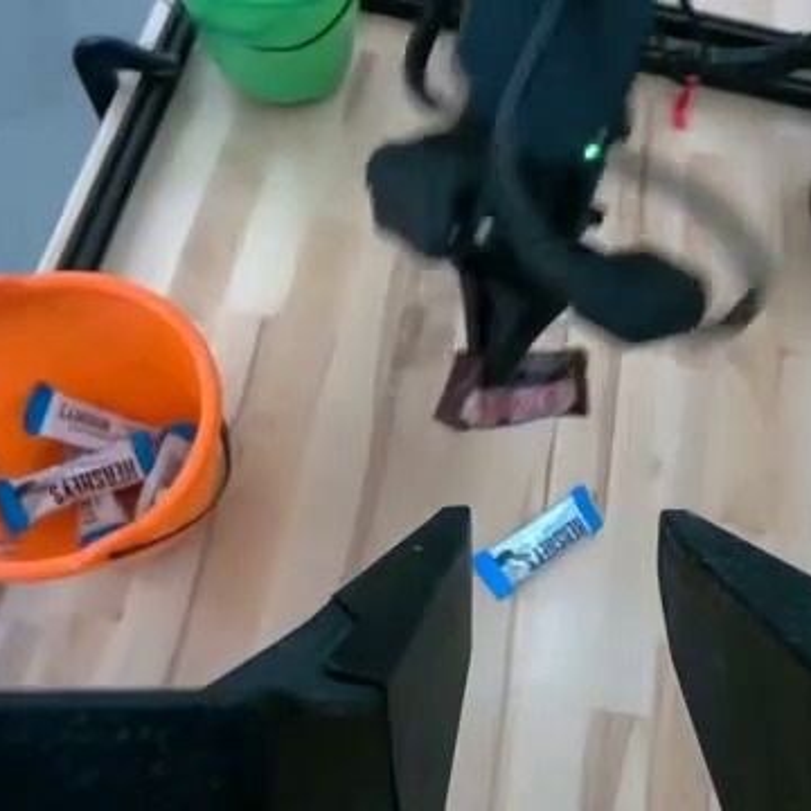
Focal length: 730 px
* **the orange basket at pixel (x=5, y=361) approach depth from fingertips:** 30.7 centimetres
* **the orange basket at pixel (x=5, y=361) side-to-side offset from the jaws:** left by 29.9 centimetres
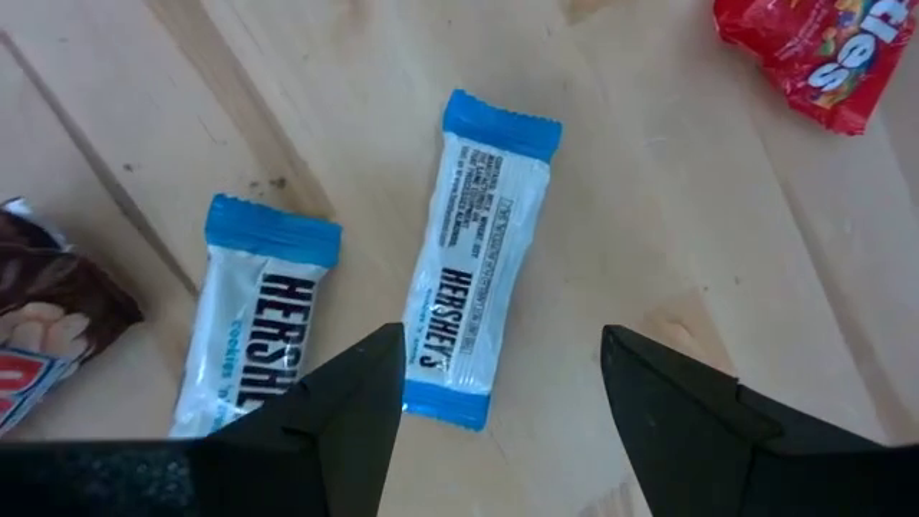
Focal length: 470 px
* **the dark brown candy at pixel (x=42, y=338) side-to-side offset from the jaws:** left by 10.7 centimetres
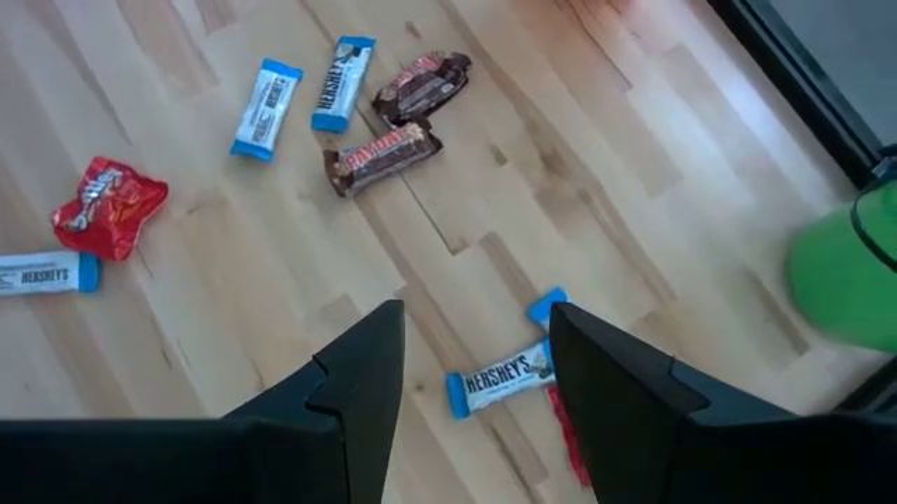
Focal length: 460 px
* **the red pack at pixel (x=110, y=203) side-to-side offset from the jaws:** left by 26.4 centimetres
